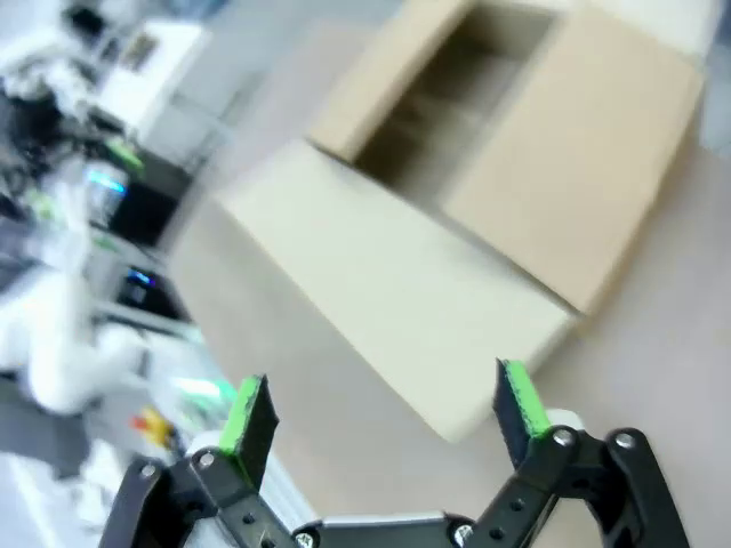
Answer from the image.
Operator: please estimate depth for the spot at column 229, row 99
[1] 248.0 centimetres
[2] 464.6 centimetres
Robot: 1
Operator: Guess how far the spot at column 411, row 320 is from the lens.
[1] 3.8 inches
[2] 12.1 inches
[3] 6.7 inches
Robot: 2
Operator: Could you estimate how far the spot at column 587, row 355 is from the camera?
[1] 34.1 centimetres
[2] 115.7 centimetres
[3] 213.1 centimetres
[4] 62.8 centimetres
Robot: 1
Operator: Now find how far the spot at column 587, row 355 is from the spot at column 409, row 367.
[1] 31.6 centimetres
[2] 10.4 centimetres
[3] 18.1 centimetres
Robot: 3
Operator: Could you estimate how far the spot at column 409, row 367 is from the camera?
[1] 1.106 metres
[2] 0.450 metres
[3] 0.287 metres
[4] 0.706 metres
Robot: 3
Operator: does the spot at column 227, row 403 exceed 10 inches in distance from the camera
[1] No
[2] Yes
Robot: 2
